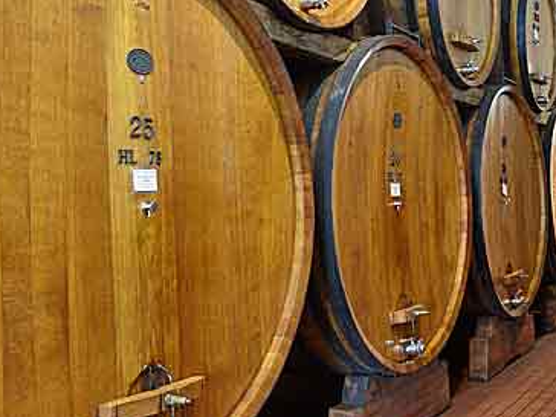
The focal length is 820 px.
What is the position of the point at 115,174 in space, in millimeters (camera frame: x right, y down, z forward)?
(-350, -81, 1905)

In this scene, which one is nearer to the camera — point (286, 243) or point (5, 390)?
point (5, 390)

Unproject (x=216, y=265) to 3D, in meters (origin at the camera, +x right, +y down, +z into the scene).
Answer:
(-0.15, 0.14, 2.19)

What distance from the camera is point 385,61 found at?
3089mm

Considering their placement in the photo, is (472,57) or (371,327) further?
(472,57)

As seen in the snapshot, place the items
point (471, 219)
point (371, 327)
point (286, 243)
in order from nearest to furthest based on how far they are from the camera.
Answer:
point (286, 243) < point (371, 327) < point (471, 219)

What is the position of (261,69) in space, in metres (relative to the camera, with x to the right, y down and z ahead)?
(-0.04, -0.40, 2.35)

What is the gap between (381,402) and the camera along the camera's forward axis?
308cm

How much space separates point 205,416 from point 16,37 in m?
1.03

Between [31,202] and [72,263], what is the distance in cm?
16

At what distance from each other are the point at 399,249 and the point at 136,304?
1.42 m

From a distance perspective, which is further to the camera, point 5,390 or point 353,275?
point 353,275

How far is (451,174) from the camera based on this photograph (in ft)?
11.8

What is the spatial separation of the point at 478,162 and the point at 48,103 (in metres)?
2.53

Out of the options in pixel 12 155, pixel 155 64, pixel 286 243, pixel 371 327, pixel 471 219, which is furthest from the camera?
pixel 471 219

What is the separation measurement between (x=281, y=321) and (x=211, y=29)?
0.83 meters

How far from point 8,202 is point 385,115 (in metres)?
1.70

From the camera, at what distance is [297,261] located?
2426 millimetres

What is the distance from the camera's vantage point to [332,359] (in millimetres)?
3005

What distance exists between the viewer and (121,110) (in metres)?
1.93

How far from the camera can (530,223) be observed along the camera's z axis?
181 inches

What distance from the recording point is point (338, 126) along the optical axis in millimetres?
2763

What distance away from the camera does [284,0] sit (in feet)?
8.54
